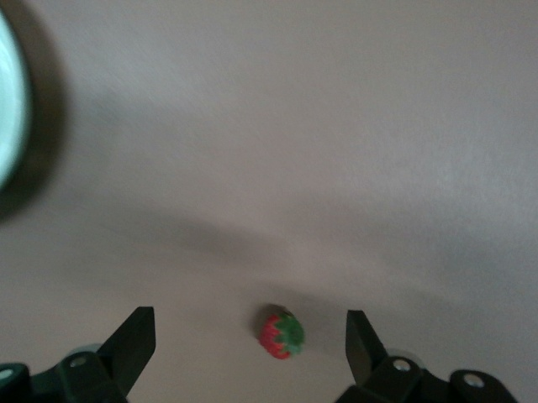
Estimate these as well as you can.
- In this gripper camera view, is the strawberry at (282,333) too wide to fit between fingers that open to 1.4 cm? Yes or no?
- Yes.
- To get to the strawberry at (282,333), what vertical direction in the photo does the pale green plate at (15,105) need to move in?
- Down.
- Across the image, toward the strawberry at (282,333), which way does the pale green plate at (15,105) need to go? Left or right?
- Right.
